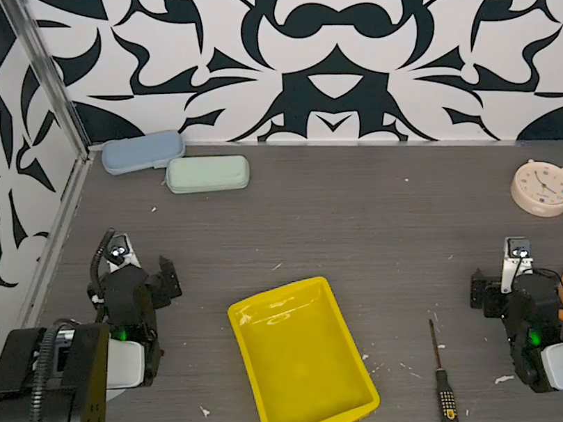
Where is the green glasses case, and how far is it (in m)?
(217, 173), 1.145 m
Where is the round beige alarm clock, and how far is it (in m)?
(539, 189), 1.124 m
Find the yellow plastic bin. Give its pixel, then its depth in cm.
(305, 376), 91.5 cm
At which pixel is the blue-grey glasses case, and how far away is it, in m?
(119, 156), 1.183 m
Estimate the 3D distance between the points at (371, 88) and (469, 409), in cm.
67.1
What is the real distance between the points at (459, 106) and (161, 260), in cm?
74.2
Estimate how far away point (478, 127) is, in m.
1.255
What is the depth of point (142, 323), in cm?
74.1
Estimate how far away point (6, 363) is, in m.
0.493
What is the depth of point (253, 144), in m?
1.272
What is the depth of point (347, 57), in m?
1.115
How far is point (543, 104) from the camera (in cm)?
120.2
